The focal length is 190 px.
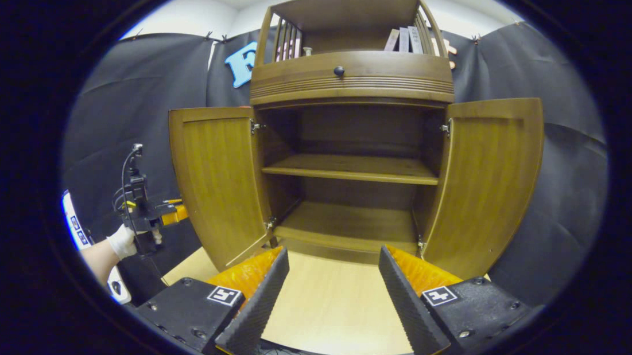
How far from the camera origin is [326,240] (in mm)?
617

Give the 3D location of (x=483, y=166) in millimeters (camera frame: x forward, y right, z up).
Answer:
(212, 281, 22)

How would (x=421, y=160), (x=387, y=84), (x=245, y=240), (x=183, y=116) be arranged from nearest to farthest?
(x=183, y=116)
(x=387, y=84)
(x=245, y=240)
(x=421, y=160)

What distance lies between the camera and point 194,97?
75.7 centimetres

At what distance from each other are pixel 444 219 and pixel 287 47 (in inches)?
35.39

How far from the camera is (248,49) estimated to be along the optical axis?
796 millimetres

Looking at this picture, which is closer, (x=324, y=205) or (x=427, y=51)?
(x=427, y=51)

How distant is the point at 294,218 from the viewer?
30.76 inches

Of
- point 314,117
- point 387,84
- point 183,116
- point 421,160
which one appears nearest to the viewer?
point 183,116

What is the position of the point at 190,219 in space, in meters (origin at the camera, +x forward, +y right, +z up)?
(0.335, -0.287, -0.105)

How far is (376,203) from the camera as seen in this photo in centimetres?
85.4

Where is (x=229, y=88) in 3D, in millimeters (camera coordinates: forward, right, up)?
(880, -528, 596)

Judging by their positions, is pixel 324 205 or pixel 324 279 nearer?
pixel 324 279

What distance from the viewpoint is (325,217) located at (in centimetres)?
78.2

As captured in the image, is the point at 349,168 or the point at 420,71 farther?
the point at 349,168

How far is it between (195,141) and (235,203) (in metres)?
0.228

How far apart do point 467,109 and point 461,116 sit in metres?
0.032

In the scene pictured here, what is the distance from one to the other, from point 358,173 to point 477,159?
1.036ft

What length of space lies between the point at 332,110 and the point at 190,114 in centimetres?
62.2

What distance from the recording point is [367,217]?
0.770 meters

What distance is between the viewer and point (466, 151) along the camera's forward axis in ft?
0.882

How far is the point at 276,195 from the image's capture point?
2.275 ft

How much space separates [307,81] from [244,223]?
49.3cm
